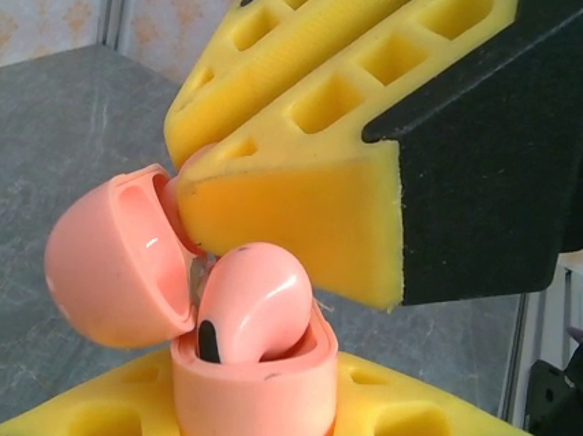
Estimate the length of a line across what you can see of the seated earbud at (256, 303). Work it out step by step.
Actual span ~ 1.5 cm
Endpoints: (201, 303), (312, 303)
Span in the image = 312 - 201 = 111 px
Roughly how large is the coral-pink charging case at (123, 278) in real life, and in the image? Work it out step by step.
Actual span ~ 2.0 cm
Endpoints: (95, 187), (144, 346)
Span in the image = sqrt((144 - 95)**2 + (346 - 187)**2) = 166 px
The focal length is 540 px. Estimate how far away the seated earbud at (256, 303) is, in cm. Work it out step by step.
Distance from the camera = focal length * actual span / span in the image = 540 * 1.5 / 111 = 7.3 cm
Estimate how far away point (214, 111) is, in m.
0.106
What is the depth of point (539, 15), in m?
0.069
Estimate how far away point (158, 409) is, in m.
0.068
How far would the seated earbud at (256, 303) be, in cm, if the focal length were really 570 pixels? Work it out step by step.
Distance from the camera = focal length * actual span / span in the image = 570 * 1.5 / 111 = 7.7 cm
